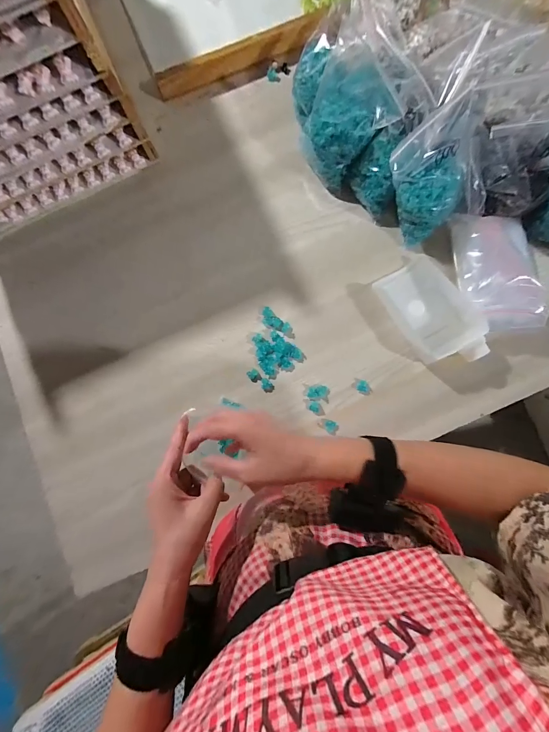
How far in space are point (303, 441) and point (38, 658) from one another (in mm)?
1610

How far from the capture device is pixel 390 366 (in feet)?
1.81

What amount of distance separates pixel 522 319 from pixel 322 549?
46.5cm

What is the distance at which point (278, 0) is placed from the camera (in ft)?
2.19

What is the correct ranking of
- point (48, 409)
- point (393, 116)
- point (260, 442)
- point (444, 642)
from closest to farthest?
point (444, 642)
point (260, 442)
point (393, 116)
point (48, 409)

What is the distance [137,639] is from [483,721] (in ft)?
0.84

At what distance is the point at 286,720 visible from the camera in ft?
0.53

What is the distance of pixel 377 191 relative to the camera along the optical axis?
1.805 feet

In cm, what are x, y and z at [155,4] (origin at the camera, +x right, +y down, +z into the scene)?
(-26.3, -79.6, 70.2)

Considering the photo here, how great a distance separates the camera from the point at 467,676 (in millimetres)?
156

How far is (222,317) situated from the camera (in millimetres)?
607

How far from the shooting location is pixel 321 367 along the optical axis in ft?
1.84

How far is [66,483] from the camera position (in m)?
0.55

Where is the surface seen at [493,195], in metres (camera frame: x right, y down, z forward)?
(0.361, -0.281, 0.527)

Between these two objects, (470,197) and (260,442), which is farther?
(470,197)

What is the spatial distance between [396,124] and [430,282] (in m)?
0.25

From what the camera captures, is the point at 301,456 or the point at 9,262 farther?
the point at 9,262

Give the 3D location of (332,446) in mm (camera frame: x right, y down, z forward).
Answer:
(56, 77, 305)

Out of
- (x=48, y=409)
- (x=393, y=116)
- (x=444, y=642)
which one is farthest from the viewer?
(x=48, y=409)

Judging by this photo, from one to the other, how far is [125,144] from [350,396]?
61.5 centimetres

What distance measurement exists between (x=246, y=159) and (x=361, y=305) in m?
0.38

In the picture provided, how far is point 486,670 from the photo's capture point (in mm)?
156
